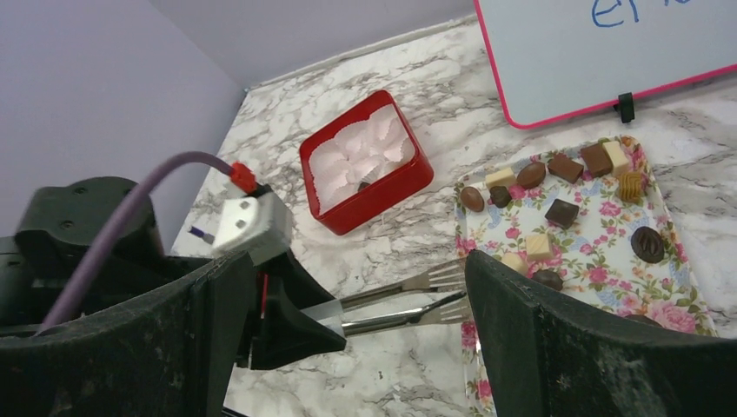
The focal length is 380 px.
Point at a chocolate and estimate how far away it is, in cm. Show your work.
Location: (648, 248)
Opposite edges: (647, 227), (647, 262)
Size in pixels = 262 - 227 = 35 px
True size ≈ 3.5 cm
Depth = focal length · true size / size in pixels = 380 · 3.5 / 35 = 38.0 cm
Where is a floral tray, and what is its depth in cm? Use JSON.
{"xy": [625, 286], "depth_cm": 36.1}
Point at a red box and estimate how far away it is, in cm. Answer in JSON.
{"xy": [410, 177], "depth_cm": 52.9}
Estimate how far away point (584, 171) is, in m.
0.436
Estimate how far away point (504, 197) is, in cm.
45.9
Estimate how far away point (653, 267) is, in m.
0.357
